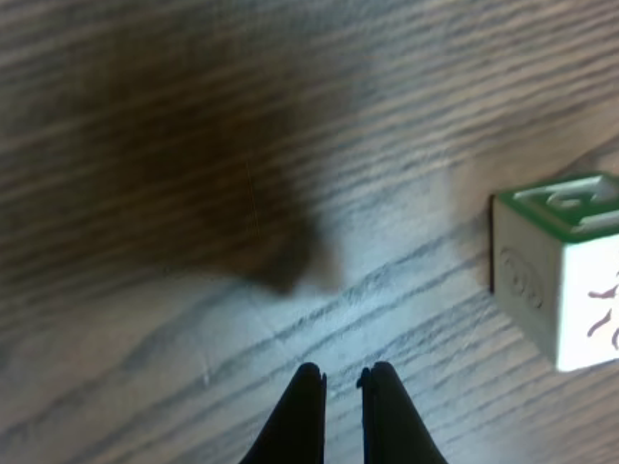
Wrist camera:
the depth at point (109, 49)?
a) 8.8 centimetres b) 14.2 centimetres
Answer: a
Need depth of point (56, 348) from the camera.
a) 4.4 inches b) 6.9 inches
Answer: a
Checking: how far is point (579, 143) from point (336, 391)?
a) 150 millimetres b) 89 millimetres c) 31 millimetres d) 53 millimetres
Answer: b
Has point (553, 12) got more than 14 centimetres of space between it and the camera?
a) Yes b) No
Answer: b
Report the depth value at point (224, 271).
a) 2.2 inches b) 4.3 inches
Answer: b
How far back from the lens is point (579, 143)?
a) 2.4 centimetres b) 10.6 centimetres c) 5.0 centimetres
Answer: b
